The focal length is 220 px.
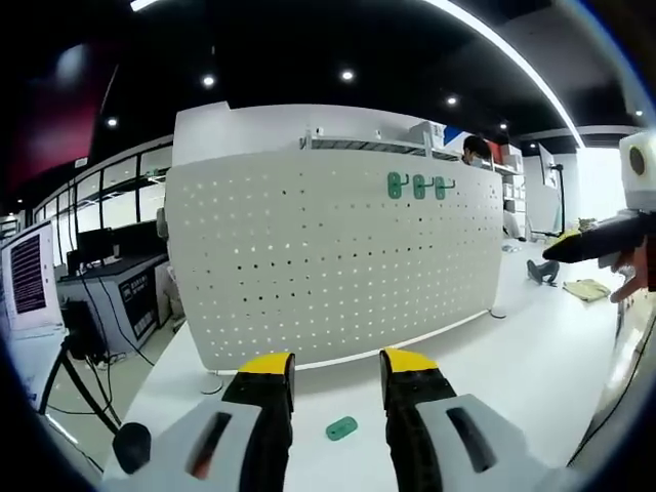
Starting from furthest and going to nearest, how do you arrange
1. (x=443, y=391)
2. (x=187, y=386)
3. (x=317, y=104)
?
(x=317, y=104), (x=187, y=386), (x=443, y=391)

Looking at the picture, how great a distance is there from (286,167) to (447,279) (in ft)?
1.222

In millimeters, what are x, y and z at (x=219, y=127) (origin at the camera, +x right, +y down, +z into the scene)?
(-1409, -1532, 2094)

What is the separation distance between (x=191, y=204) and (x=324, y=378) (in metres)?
0.357

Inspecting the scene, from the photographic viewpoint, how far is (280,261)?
12.47 inches

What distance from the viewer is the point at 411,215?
358mm

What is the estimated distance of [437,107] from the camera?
2603 millimetres

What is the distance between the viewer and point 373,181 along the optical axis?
330 millimetres

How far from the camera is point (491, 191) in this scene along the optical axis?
407 millimetres

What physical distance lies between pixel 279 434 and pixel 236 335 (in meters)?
0.312

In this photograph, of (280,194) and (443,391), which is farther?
(280,194)

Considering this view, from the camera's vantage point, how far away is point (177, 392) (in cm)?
24.9

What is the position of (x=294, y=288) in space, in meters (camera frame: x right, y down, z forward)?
(-0.060, 0.058, 0.329)

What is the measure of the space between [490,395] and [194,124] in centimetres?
321.5

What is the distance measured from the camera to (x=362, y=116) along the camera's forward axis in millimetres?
2653

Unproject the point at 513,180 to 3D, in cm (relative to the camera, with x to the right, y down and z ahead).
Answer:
(354.3, -138.8, 300.4)

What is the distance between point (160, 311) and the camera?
1616mm

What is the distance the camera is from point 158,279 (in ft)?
5.317

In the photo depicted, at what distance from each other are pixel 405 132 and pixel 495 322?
10.727 feet

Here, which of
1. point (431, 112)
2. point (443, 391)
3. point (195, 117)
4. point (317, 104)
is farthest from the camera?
point (431, 112)

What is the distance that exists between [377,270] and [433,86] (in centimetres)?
327.6

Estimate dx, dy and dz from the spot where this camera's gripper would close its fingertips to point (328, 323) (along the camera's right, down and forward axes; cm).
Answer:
(-0.6, 7.2, 23.0)

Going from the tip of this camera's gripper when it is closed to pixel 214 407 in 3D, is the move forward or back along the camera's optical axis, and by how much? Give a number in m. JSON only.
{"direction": "back", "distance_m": 0.075}

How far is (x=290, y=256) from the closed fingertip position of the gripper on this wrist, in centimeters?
20.9

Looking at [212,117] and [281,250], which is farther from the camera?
[212,117]

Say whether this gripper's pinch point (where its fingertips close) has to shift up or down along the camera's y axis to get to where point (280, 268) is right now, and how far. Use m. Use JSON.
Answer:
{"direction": "up", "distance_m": 0.025}

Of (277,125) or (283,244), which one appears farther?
(277,125)
